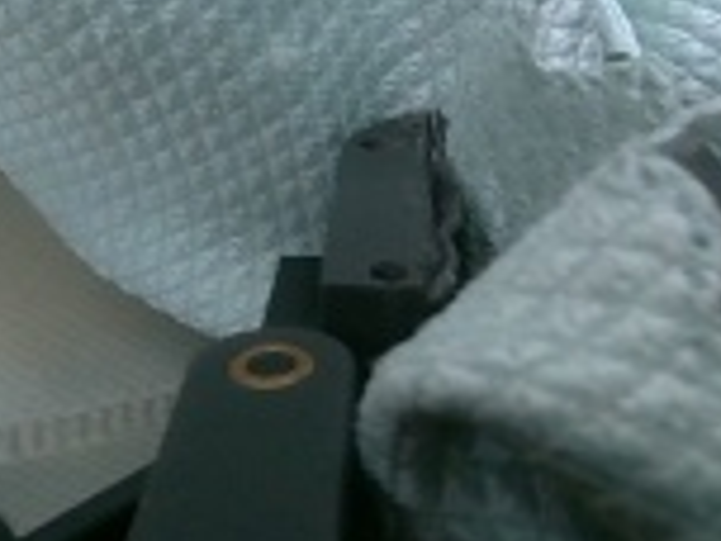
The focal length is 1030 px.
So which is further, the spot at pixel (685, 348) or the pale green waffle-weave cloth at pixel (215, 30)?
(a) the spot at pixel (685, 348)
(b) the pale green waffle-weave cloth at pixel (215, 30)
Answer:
b
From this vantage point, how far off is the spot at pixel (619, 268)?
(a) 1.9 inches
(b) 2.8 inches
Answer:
b
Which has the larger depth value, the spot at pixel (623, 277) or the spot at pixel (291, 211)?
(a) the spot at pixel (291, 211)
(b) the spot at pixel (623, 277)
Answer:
a
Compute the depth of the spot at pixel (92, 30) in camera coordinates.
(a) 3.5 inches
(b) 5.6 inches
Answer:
a
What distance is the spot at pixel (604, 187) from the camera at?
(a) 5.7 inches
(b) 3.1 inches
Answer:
b
